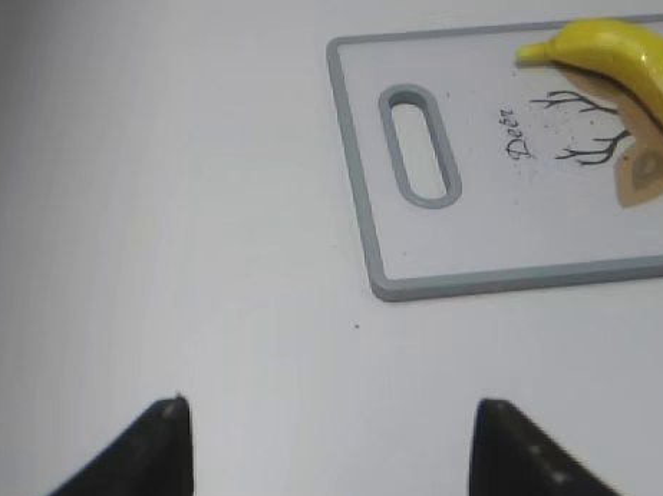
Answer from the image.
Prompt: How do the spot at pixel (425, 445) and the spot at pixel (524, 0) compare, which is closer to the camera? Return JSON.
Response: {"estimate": "spot at pixel (425, 445)"}

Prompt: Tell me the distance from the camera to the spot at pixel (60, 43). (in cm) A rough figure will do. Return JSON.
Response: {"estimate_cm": 53}

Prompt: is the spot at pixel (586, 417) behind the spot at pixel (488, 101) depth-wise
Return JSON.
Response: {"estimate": false}

